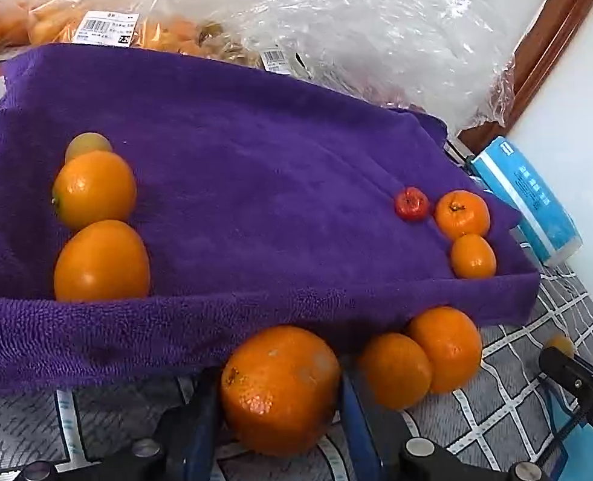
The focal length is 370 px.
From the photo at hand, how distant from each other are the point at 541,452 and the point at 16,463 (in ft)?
0.834

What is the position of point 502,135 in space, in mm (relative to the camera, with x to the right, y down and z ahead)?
(398, -213, 623)

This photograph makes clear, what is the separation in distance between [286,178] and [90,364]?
162 millimetres

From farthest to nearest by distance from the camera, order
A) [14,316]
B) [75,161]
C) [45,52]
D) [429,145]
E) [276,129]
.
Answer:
1. [429,145]
2. [276,129]
3. [45,52]
4. [75,161]
5. [14,316]

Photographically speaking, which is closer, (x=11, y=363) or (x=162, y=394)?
(x=11, y=363)

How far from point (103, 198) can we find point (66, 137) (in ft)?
0.221

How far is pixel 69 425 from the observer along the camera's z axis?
8.4cm

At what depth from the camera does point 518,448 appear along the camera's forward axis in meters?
0.154

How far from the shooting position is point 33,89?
0.459ft

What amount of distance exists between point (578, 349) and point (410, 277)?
0.217 metres

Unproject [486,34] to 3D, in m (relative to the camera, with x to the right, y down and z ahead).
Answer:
(0.185, -0.207, 0.289)

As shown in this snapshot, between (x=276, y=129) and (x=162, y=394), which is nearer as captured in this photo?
(x=162, y=394)

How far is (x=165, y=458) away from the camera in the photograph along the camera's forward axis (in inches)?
2.65

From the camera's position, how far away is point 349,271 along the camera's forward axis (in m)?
0.189

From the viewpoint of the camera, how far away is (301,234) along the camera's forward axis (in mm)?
193

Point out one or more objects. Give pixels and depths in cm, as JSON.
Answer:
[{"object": "purple towel", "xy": [227, 201], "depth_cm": 18.6}, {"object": "big orange", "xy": [281, 390], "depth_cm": 9.5}]

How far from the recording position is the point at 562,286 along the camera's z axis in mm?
340

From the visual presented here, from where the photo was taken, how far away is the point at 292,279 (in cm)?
16.7
